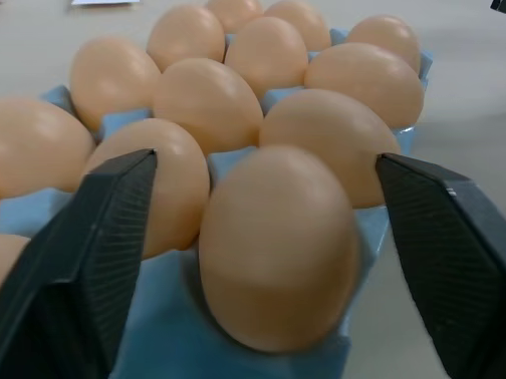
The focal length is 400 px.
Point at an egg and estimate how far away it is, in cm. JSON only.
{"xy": [278, 243], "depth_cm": 8.7}
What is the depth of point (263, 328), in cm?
8.5
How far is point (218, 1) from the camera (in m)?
0.225
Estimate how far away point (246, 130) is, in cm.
14.2
